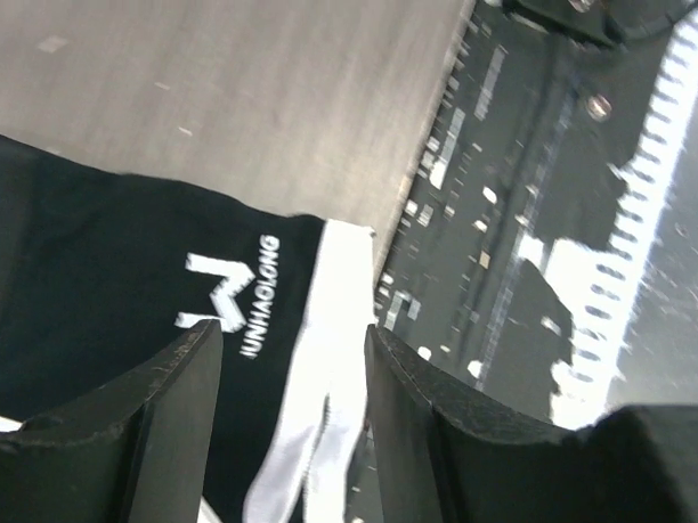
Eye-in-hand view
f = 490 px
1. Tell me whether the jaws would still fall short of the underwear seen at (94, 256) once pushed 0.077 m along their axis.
no
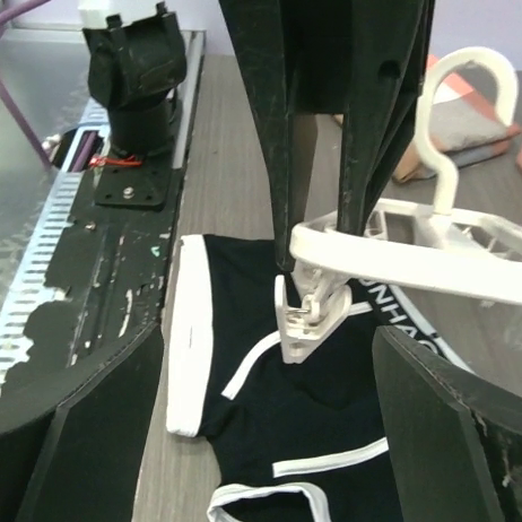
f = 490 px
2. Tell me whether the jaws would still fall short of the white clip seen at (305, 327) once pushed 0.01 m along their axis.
yes
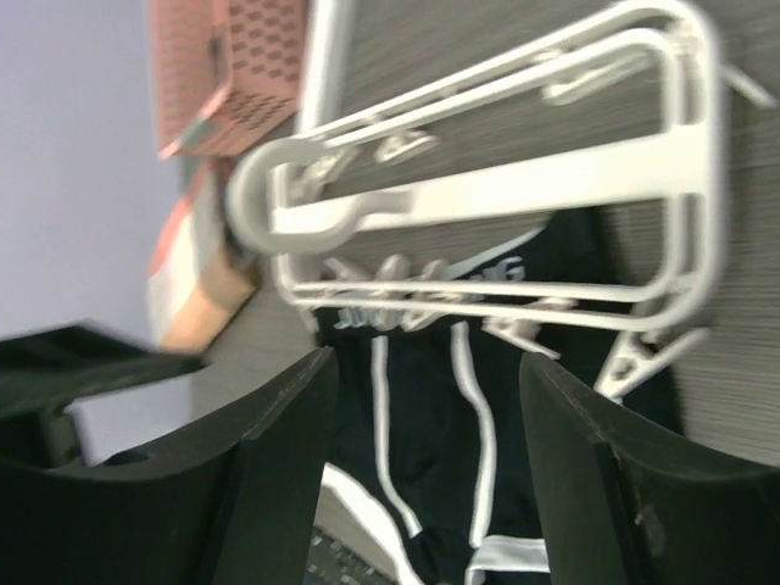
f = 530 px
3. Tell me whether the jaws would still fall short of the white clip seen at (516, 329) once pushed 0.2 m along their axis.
no
